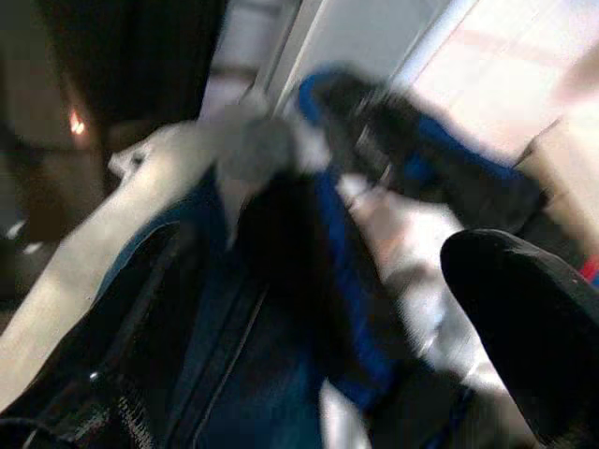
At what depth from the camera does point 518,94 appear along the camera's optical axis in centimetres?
29.3

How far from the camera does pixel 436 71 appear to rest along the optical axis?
245mm

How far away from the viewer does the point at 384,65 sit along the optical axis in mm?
242

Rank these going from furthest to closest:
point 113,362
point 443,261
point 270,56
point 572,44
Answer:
point 270,56 → point 572,44 → point 443,261 → point 113,362

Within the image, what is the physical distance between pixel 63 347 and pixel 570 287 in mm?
86

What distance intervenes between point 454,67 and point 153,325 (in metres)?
0.25

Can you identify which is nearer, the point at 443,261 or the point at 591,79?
the point at 443,261

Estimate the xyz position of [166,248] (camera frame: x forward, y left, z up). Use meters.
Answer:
(0.081, 0.028, -0.006)

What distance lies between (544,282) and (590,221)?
0.33 meters

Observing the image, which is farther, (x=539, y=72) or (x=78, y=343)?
(x=539, y=72)

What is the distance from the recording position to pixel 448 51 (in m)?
0.23

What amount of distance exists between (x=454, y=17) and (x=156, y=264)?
215mm

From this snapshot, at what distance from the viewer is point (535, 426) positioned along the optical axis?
0.07m

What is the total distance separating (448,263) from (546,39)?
22.5 cm

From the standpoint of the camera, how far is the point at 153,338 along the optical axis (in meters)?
0.07

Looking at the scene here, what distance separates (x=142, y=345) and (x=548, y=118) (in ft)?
1.28

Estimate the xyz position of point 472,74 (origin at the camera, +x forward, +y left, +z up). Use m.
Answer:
(0.255, -0.118, 0.100)

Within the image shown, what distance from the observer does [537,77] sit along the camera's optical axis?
0.28m

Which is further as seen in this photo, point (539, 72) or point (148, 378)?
point (539, 72)

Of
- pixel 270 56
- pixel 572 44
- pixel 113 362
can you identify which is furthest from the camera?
pixel 270 56

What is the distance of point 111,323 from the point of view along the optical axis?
0.06m

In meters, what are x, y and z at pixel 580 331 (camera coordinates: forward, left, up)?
(0.061, -0.046, -0.018)

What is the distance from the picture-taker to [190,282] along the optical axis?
8.8 centimetres
